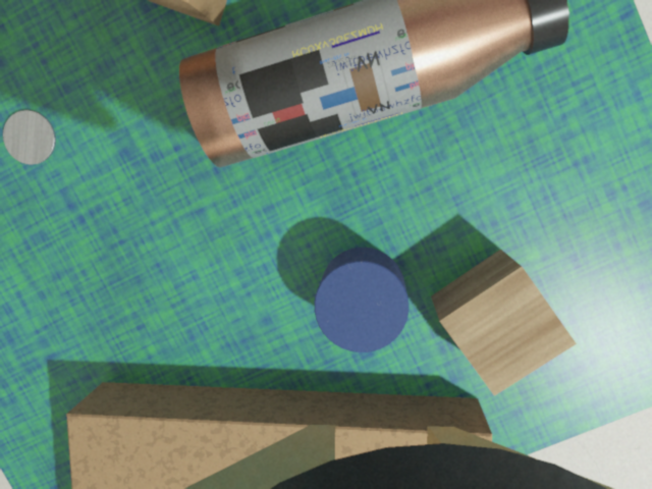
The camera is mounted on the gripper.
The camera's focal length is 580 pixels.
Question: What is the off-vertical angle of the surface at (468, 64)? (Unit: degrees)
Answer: 47

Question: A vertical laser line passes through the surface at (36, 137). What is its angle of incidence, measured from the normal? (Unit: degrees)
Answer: 0

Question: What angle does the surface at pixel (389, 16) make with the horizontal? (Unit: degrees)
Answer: 28

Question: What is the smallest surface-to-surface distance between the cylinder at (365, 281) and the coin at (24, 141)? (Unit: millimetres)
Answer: 139

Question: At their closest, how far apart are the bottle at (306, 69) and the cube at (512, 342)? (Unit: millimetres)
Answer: 70

